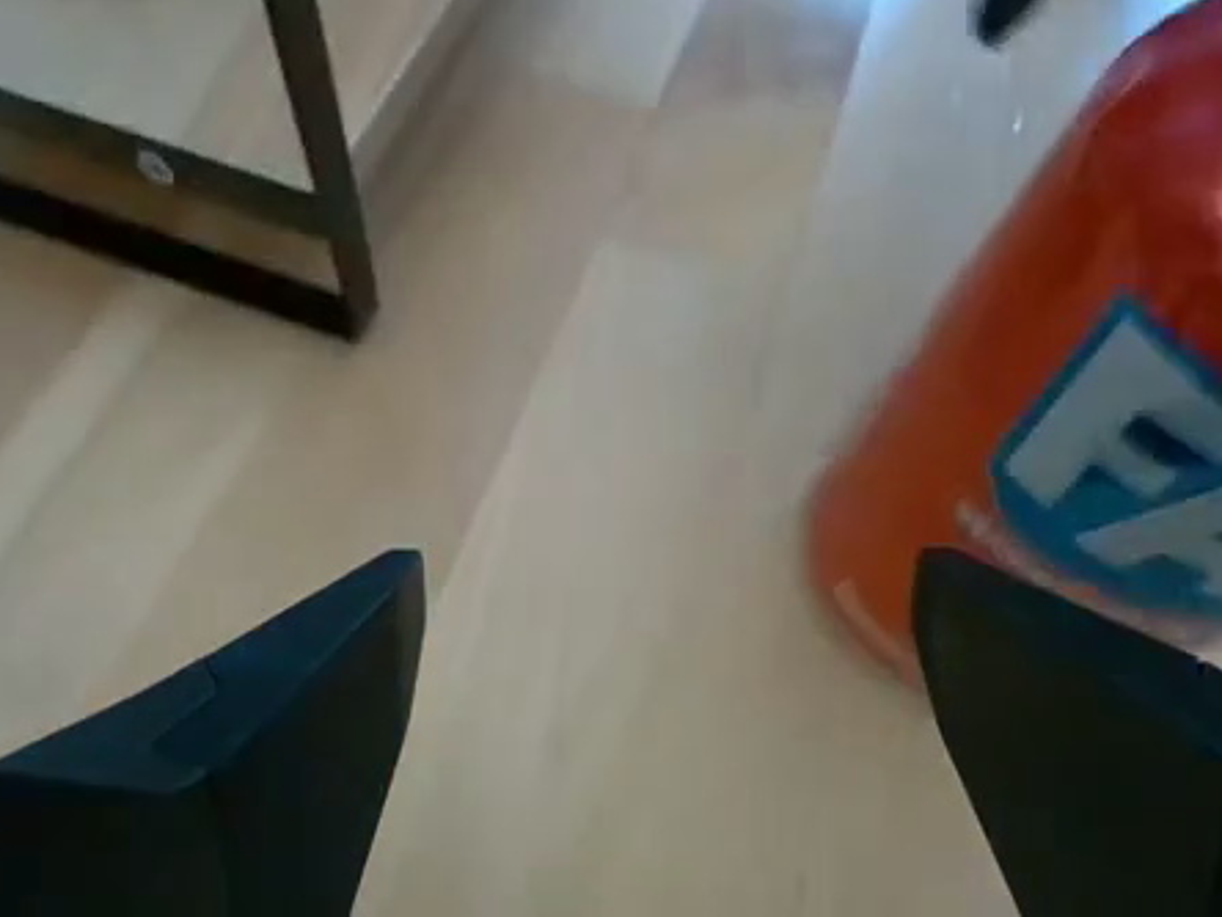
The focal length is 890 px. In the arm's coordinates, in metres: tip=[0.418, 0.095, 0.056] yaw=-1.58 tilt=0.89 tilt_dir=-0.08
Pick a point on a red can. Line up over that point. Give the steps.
Red can: at (1160, 425)
Where the gripper would land: (603, 710)
Gap right in the picture ≈ 0.048 m
Gap up in the picture ≈ 0.007 m
Picture right, in the arm's axes = (cos(yaw), sin(yaw)) = (cos(-1.58), sin(-1.58)) = (-0.009, -1.000)
Picture up, in the arm's axes = (-sin(yaw), cos(yaw)) = (1.000, -0.009)
Move = gap right · picture right + gap up · picture up = 0.048 · (-0.009, -1.000) + 0.007 · (1.000, -0.009) = (0.007, -0.048) m
Goal = tip + move = (0.418, 0.095) + (0.007, -0.048) = (0.425, 0.047) m
Distance to move = √(0.007² + (-0.048)²) = 0.049 m
Lined up before the move (within 0.02 m)? 0.049 ≥ 0.02, so no
